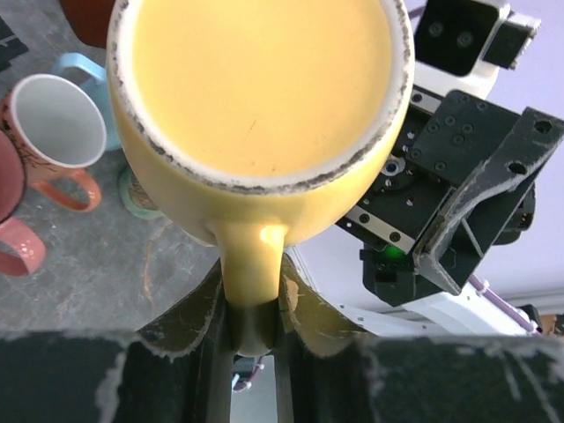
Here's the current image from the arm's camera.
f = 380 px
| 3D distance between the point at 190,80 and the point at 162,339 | 57 mm. |
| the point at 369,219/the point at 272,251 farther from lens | The point at 369,219. |
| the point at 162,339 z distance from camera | 69 mm. |
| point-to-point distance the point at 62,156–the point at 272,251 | 326 mm. |
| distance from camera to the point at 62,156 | 346 mm. |
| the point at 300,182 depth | 87 mm. |
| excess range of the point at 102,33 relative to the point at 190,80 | 377 mm. |
